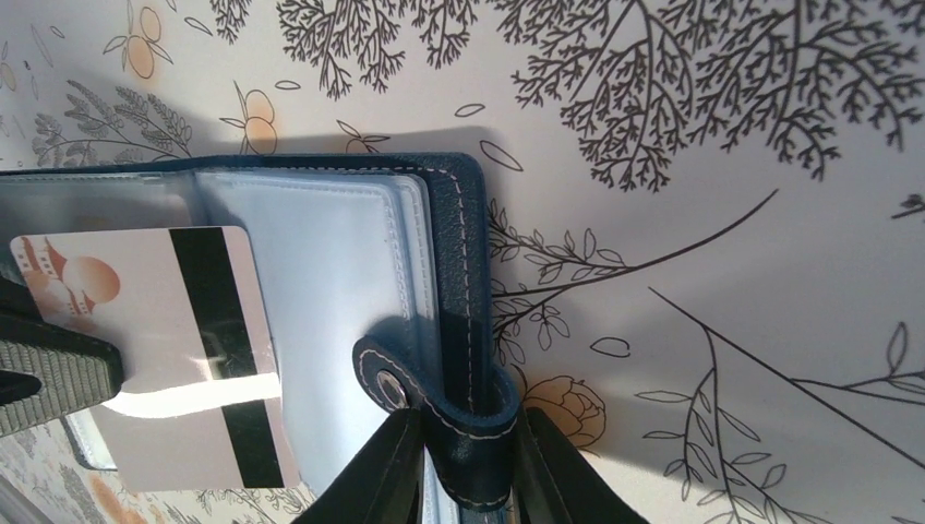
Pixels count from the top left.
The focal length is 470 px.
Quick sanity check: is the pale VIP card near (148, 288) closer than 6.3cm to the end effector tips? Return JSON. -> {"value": false}
